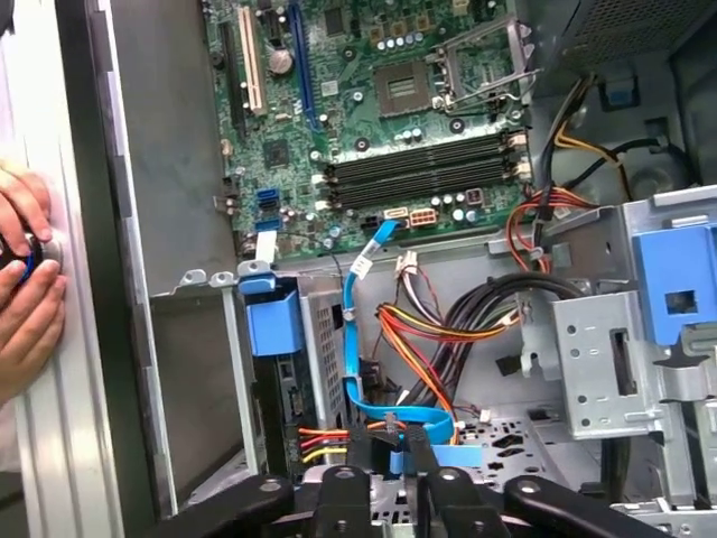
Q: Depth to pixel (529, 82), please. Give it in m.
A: I'd estimate 0.310 m.
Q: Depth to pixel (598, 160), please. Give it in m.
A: I'd estimate 0.330 m.
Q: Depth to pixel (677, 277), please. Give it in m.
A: I'd estimate 0.174 m.
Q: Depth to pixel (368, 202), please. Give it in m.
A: I'd estimate 0.349 m.
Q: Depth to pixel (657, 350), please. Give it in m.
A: I'd estimate 0.184 m.
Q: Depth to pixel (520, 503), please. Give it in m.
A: I'd estimate 0.100 m.
